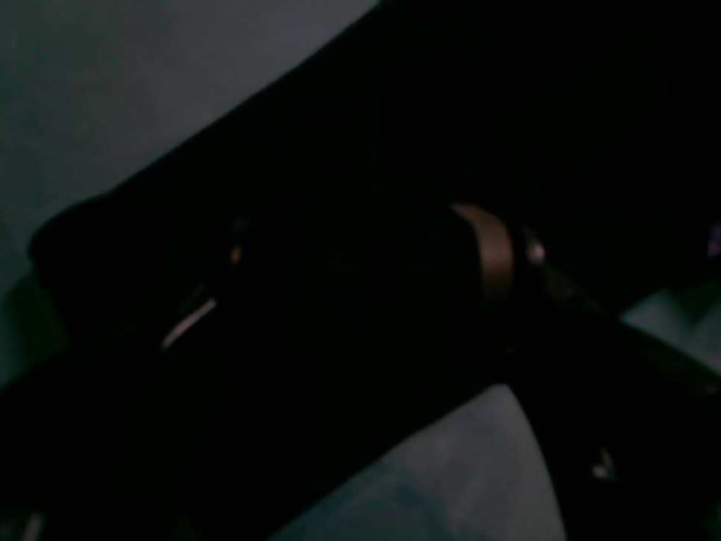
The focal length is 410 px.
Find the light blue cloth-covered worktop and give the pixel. (3, 150)
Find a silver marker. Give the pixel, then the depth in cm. no silver marker in this image
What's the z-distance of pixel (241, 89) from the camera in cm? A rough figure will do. 18
